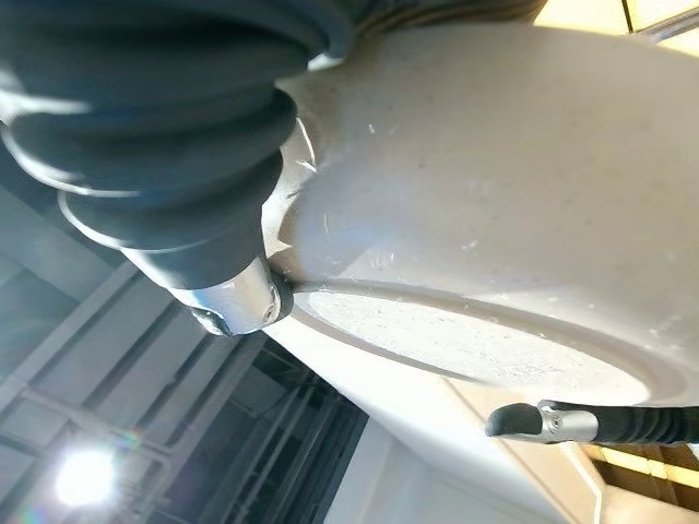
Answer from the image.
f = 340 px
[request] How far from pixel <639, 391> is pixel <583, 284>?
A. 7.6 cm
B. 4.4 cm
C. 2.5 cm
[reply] A
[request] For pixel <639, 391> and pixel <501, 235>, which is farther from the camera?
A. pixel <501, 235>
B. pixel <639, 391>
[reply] B
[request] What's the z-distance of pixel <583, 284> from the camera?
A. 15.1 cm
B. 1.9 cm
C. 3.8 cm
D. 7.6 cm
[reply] D
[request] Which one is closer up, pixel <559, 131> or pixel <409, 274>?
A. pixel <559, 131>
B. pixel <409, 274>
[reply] A
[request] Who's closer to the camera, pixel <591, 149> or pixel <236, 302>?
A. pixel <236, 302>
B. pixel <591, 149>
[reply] B
